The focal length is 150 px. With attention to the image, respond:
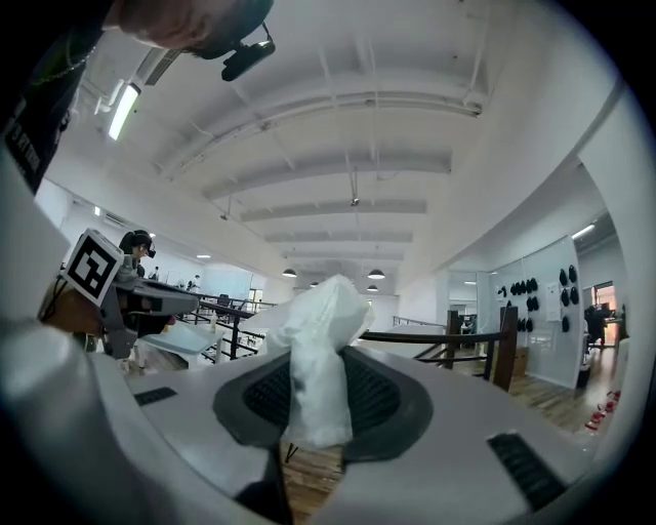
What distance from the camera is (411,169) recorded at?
2.167 meters

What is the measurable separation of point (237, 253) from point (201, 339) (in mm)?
4506

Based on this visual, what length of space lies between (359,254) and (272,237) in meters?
3.484

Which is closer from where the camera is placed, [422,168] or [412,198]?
[422,168]

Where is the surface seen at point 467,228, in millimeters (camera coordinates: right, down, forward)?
(1984, -537, 1740)

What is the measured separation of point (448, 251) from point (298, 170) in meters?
3.131

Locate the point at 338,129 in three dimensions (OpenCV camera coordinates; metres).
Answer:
(0.148, -2.014, 1.857)

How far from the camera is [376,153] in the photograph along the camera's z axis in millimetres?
2155

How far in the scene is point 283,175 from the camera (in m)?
2.723

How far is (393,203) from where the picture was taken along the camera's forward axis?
11.388 ft

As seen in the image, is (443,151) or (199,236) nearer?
(443,151)

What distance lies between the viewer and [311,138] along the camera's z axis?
80.41 inches

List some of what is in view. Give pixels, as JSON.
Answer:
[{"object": "tissue", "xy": [319, 353]}]

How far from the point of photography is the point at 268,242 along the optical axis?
5.931m

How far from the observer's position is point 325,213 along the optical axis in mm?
3957

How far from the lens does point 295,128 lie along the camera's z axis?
6.085 feet

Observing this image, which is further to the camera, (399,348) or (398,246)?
(398,246)

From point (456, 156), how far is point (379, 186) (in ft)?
5.116
